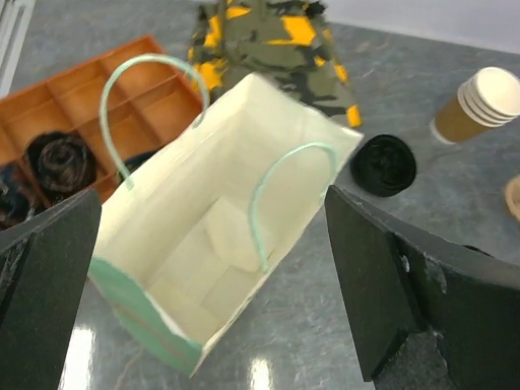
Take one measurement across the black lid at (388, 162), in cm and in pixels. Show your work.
True span: about 9.6 cm
Endpoints: (363, 188), (406, 145)
Apparent span = sqrt((406 - 363)^2 + (188 - 145)^2) = 61 px
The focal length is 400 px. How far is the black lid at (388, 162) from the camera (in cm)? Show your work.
Distance = focal length * true span / apparent span = 400 * 9.6 / 61 = 63.0 cm
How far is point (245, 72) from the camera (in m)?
0.644
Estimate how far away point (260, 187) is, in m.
0.452
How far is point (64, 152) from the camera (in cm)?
49.2
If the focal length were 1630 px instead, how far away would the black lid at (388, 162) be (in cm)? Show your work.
Distance = focal length * true span / apparent span = 1630 * 9.6 / 61 = 256.5 cm
